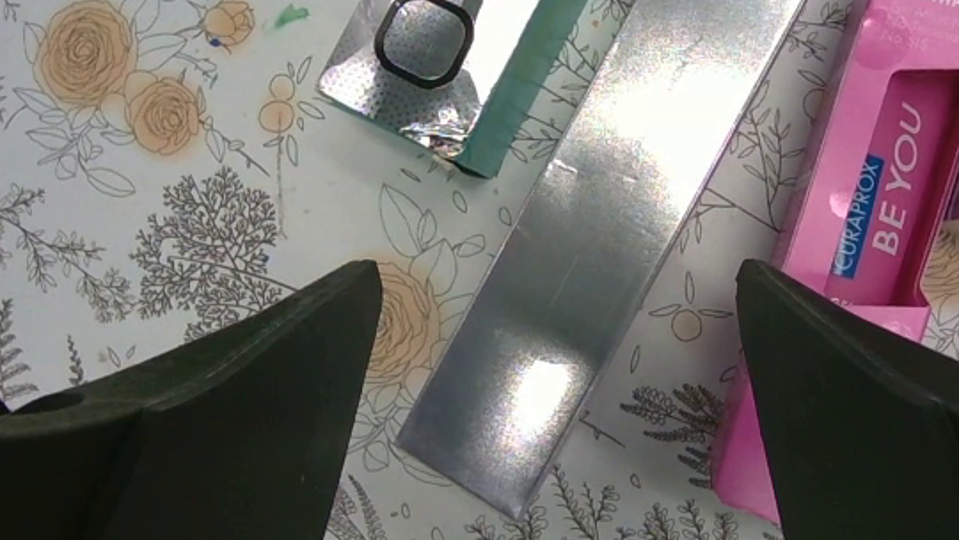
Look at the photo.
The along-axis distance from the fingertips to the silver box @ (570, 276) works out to 0.012 metres.
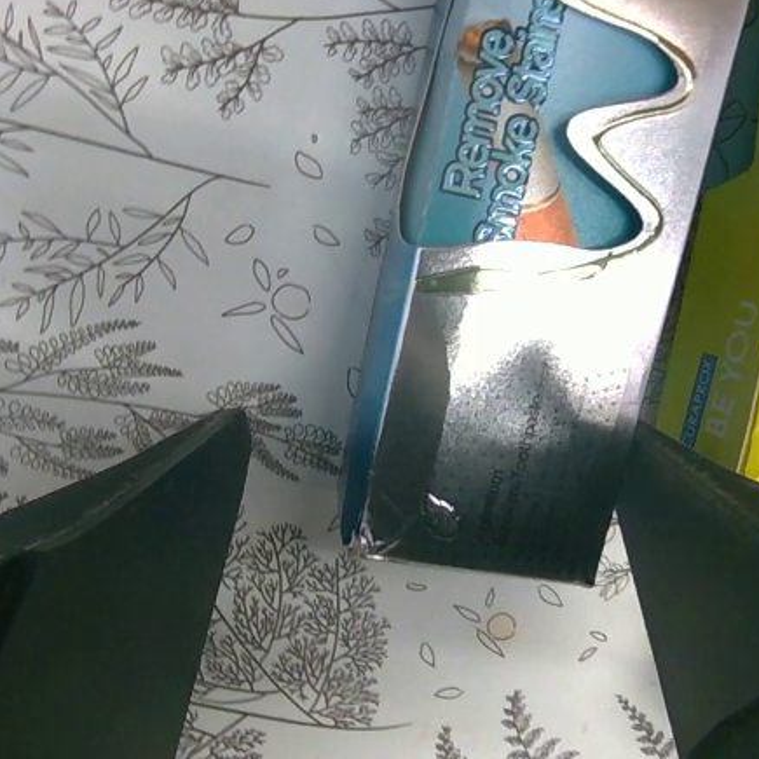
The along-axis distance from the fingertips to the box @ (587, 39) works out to 0.030 metres.
